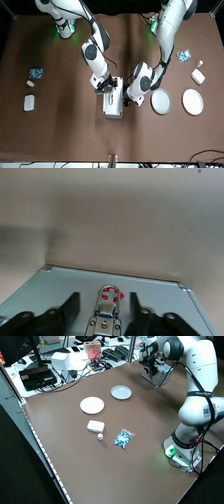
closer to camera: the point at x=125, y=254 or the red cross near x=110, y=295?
red cross near x=110, y=295
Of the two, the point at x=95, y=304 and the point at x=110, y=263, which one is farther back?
point at x=110, y=263
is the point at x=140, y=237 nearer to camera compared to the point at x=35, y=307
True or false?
False.
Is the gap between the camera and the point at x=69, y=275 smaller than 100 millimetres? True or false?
False.
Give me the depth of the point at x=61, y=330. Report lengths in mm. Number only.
77
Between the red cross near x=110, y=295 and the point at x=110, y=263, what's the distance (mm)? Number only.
66
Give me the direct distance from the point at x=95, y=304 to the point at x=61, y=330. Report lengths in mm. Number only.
83
